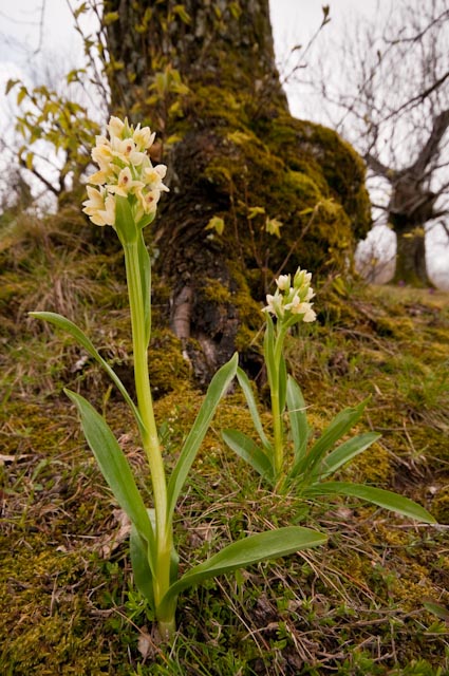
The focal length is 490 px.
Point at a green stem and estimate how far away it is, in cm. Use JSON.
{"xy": [148, 429], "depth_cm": 21.4}
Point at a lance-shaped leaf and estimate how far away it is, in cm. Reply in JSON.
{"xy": [113, 466], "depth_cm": 21.4}
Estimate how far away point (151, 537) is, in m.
0.204
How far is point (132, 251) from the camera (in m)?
0.211
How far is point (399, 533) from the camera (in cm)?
27.6
